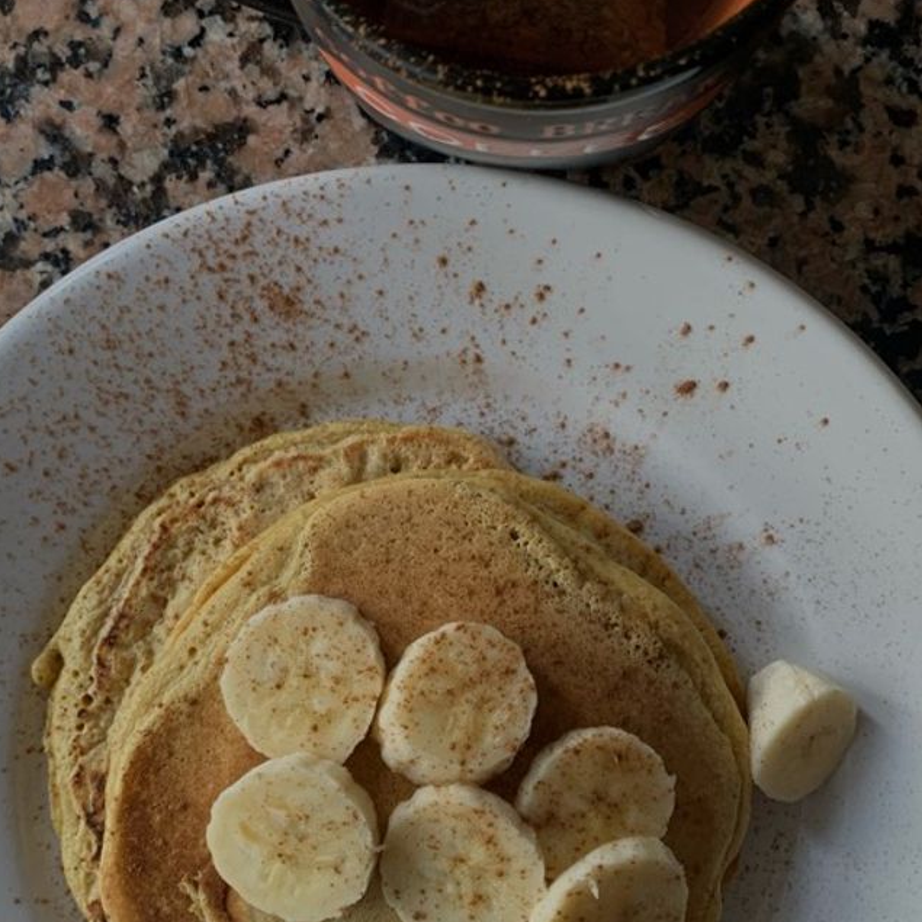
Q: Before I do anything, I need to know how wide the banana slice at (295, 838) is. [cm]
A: Around 3.4 cm
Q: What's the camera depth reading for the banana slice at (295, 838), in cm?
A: Around 49.2 cm
